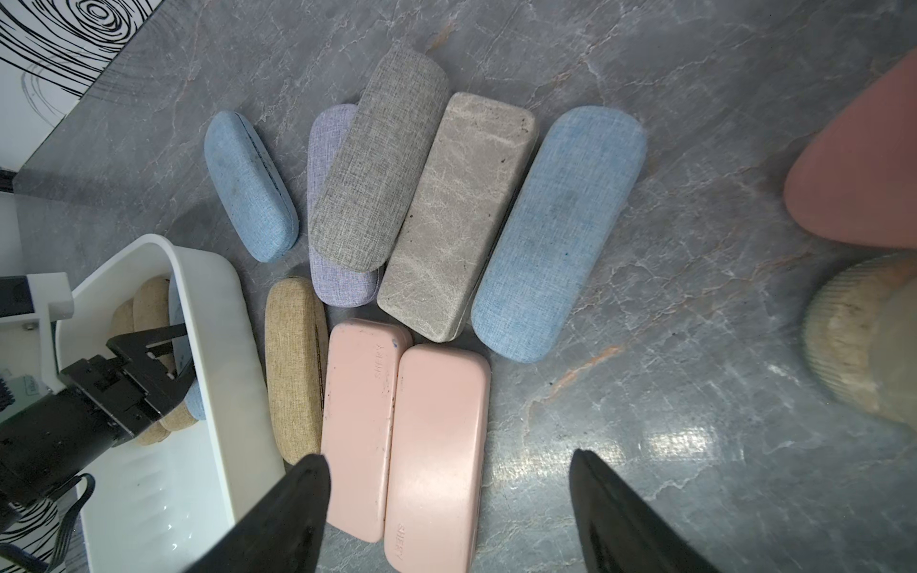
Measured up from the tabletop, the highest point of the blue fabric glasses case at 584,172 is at 3.9 centimeters.
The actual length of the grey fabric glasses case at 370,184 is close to 15.7 centimeters.
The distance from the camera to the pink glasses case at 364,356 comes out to 26.2 centimeters.
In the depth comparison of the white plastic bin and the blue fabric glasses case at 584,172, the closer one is the blue fabric glasses case.
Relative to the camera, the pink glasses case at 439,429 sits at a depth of 23.5 centimeters.
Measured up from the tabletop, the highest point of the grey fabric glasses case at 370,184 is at 7.4 centimeters.
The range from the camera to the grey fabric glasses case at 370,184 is 22.3 centimeters.
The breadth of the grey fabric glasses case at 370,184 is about 5.6 centimeters.
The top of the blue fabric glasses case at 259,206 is 3.7 centimeters above the tabletop.
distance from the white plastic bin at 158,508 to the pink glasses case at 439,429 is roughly 41.1 centimeters
